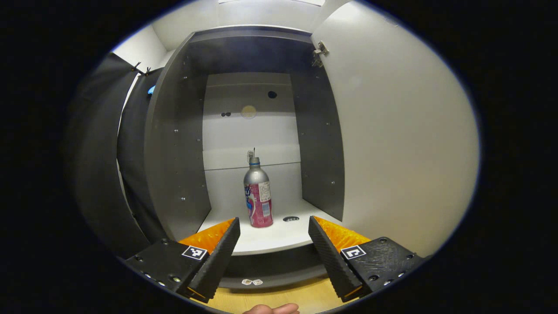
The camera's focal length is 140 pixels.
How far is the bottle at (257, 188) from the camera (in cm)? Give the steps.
Real size: about 5.9 cm
Opposite edges: (244, 190), (269, 188)
Apparent size = sqrt((269 - 244)^2 + (190 - 188)^2) = 25 px
Depth = focal length * real size / apparent size = 140 * 5.9 / 25 = 33.0 cm
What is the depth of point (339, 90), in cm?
23.5
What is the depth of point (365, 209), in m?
0.19
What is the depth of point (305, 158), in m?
0.44
